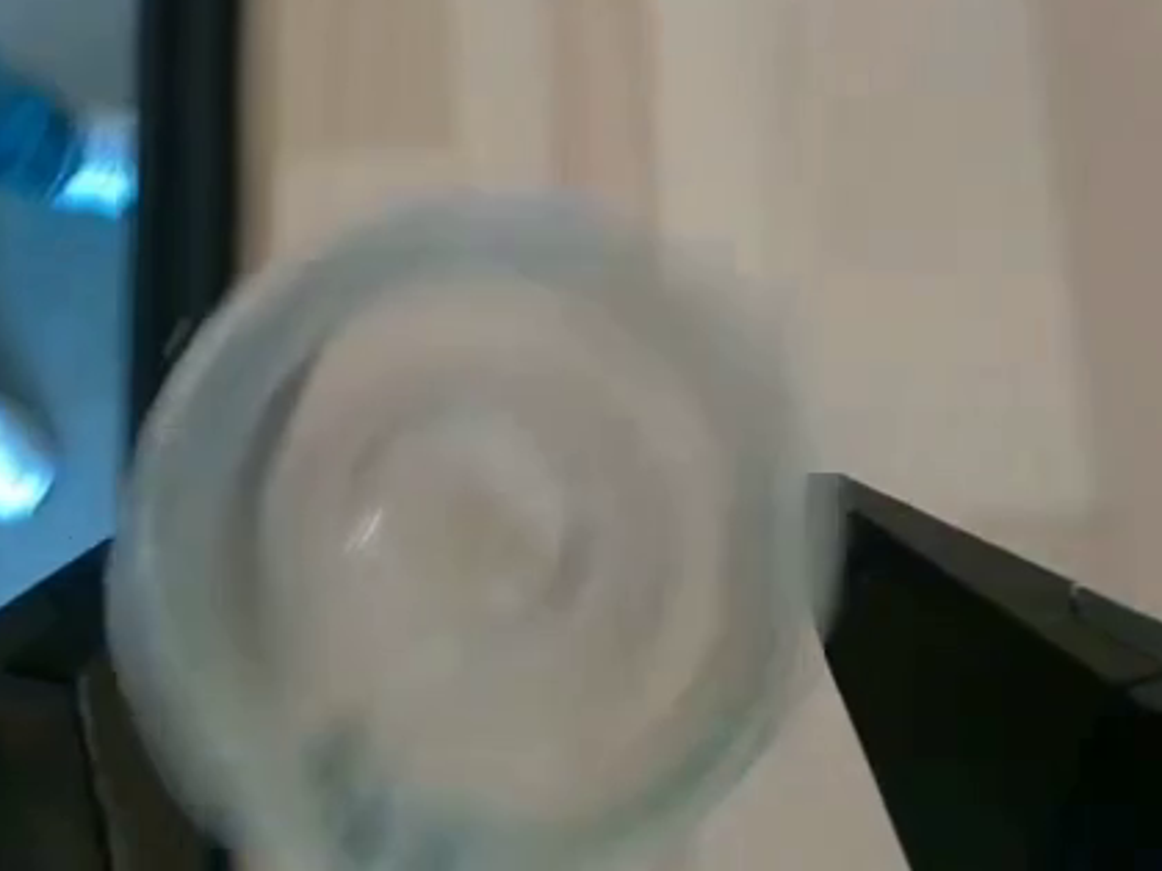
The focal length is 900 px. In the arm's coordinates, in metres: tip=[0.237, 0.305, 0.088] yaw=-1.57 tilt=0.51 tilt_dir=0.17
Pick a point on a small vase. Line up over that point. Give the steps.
Small vase: at (457, 540)
Spot straight below the gripper: (552, 514)
Gap right in the image: about -0.021 m
Gap up in the image: about -0.006 m
Image right, in the arm's axes = (cos(yaw), sin(yaw)) = (cos(-1.57), sin(-1.57)) = (0.001, -1.000)
Image up, in the arm's axes = (-sin(yaw), cos(yaw)) = (1.000, 0.001)
Move = gap right * image right + gap up * image up = -0.021 * (0.001, -1.000) + (-0.006) * (1.000, 0.001) = (-0.006, 0.021) m
New position = tip + move = (0.237, 0.305) + (-0.006, 0.021) = (0.231, 0.326) m
Length of the move = sqrt((-0.006)^2 + 0.021^2) = 0.022 m
Lined up already (within 0.02 m)? 0.022 >= 0.02, so no
